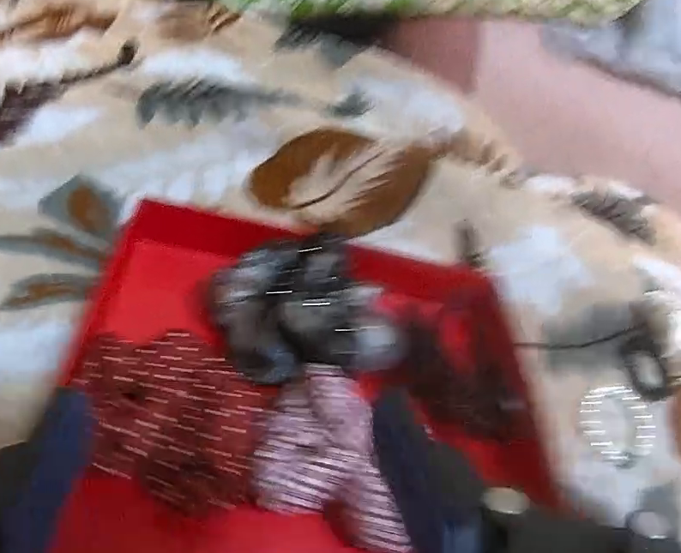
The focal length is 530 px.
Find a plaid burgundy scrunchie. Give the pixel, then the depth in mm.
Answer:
[321,456], 212 mm

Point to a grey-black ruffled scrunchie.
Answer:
[297,310]

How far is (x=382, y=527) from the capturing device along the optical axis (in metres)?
0.202

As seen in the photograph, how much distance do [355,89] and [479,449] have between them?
367mm

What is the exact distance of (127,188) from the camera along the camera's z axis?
0.348 meters

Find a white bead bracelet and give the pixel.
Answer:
(618, 426)

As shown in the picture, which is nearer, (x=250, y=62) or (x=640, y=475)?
(x=640, y=475)

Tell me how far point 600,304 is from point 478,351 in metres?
0.204

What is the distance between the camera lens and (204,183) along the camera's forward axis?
14.87 inches

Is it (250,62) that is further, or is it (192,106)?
(250,62)

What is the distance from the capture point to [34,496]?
2.84 inches

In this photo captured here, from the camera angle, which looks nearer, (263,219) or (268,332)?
(268,332)

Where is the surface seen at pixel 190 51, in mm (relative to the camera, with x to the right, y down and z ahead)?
(-147, -233, 494)

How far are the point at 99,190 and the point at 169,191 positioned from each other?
51 mm

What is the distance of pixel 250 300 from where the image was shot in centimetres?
26.0

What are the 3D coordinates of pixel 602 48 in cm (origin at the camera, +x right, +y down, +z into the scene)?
(32.1, -25.7, 52.6)

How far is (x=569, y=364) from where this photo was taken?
0.357 m

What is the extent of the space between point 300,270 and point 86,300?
118 millimetres

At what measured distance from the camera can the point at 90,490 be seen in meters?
0.188

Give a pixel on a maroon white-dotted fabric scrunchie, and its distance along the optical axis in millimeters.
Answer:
(177, 421), 201 millimeters

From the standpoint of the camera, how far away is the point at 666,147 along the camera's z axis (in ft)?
1.847
